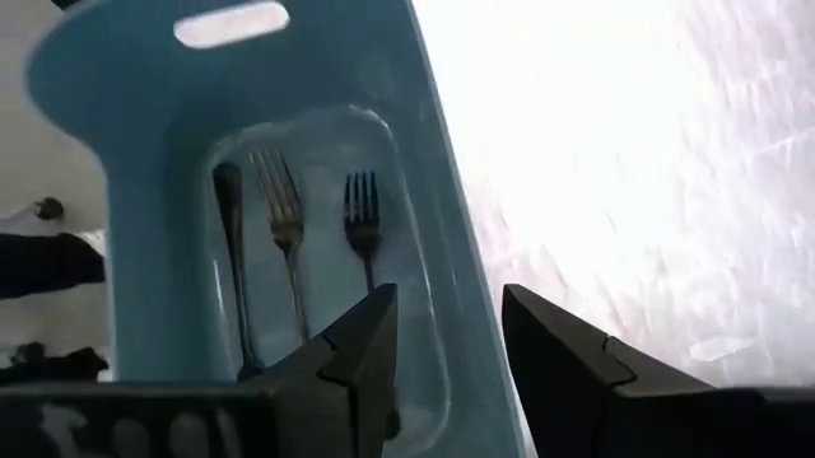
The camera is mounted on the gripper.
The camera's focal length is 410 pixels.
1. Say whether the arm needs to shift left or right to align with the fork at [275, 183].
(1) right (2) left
(2) left
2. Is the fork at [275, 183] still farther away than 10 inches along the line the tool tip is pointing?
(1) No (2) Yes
(1) No
